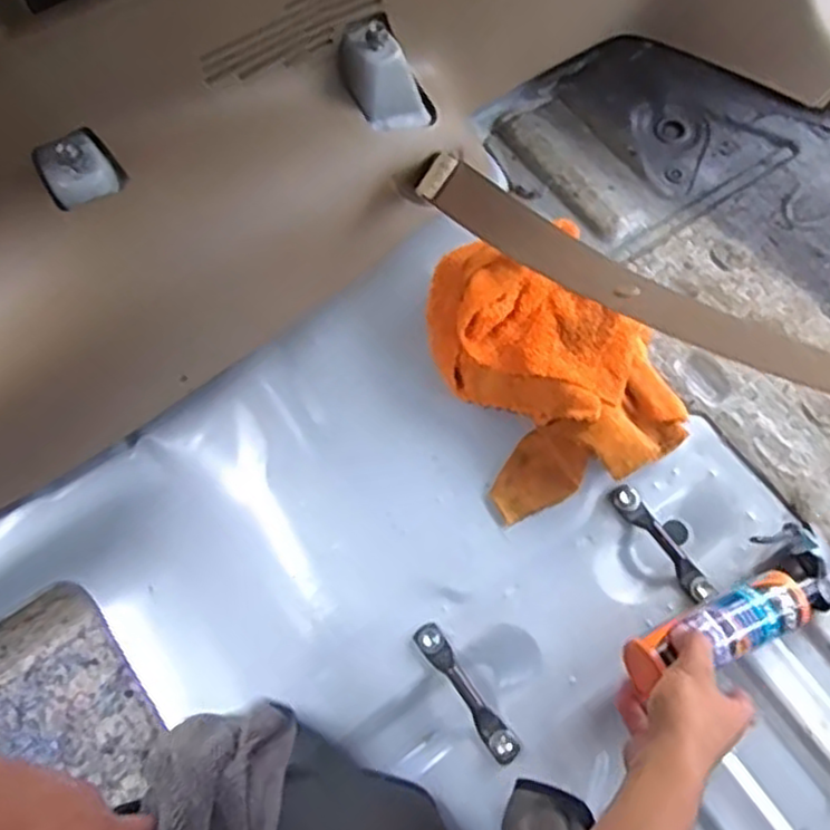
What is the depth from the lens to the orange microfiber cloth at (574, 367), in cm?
74.6
